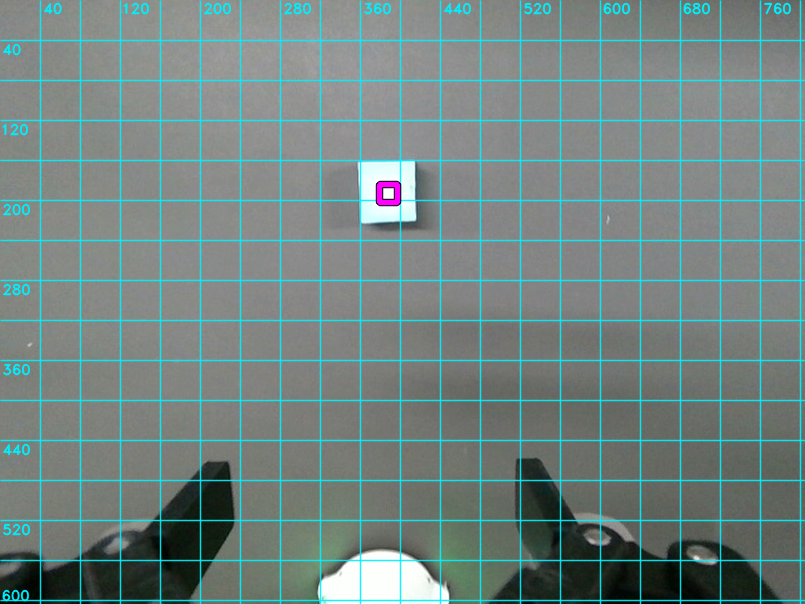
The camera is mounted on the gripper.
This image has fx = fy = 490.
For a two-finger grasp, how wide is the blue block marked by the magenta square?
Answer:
Something like 2.4 in.
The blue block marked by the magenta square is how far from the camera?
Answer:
19.9 in or so.
